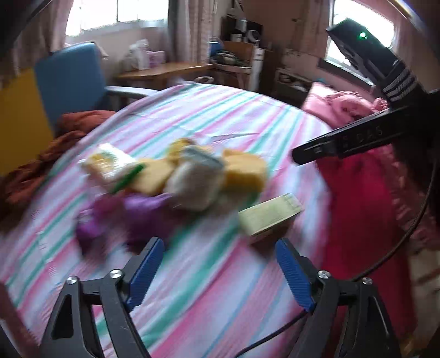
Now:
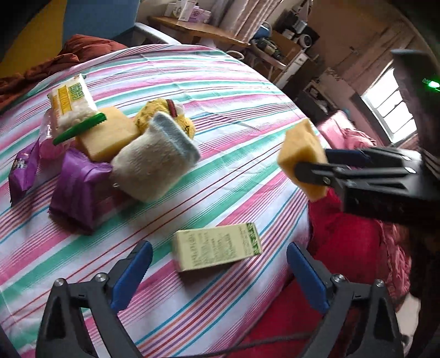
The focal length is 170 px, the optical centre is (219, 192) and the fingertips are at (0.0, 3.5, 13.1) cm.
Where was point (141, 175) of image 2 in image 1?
[194, 190]
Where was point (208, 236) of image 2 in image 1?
[260, 208]
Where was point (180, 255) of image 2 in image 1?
[248, 225]
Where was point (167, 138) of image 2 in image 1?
[200, 160]
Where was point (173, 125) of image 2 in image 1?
[200, 150]
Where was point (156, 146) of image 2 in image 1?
[195, 167]
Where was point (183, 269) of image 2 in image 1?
[254, 232]
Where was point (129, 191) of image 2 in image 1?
[189, 205]
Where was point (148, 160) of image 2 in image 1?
[195, 179]
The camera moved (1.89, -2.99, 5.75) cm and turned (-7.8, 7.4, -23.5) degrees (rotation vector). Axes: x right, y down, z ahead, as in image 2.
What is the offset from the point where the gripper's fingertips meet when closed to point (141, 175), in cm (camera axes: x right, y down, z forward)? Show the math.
Match in image 1: (194, 190)
Lens distortion: too large to triangulate
Depth by eye ≈ 12.7 cm
Right of the camera ≈ -6.3 cm
Down from the camera ≈ -1.4 cm
Offset = (right, down, depth) − fingertips = (-6.3, -1.4, 12.7) − (0.0, 3.5, 13.1) = (-6.3, -4.9, -0.4) cm
Would closing now pinch that exact spot? no
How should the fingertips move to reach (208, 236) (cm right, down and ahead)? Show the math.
Match in image 1: (260, 208)
Lens distortion: small
Corrected for the turn = (260, 208) rotated by (7.8, -7.4, 23.5) degrees = (233, 196)
Shift in y = 196 − 236 = -40 px
Pixels from centre = 196 − 192 = 4 px
Depth = (focal length × move down − pixels from centre × move ahead) ÷ shift = (170 × (-2.99) − 4 × 5.75) ÷ (-40) = (-508.3 − 23) ÷ (-40) = -531.3 ÷ (-40) = 13.3 cm
Right of the camera = (x − centre x) × depth ÷ focal length = (208 − 219) × 13.3 ÷ 170 = -0.9 cm
Down from the camera = (y − centre y) × depth ÷ focal length = (236 − 192) × 13.3 ÷ 170 = 3.4 cm
Offset = (right, down, depth) − fingertips = (-0.9, 3.4, 13.3) − (0.0, 3.5, 13.1) = (-0.9, -0.1, 0.2) cm
Would closing now pinch that exact spot? yes
